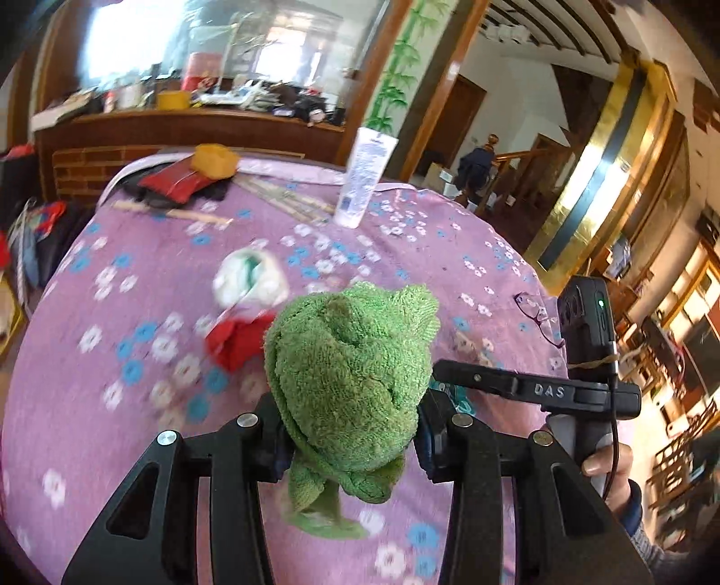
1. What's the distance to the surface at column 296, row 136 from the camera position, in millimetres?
~693 mm
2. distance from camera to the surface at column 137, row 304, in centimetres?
~19.5 cm
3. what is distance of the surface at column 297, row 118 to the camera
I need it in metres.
~0.658 m
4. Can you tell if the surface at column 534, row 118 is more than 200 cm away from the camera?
yep
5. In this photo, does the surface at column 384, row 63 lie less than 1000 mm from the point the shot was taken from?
yep
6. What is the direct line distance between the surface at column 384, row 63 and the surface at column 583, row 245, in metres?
~1.727 m
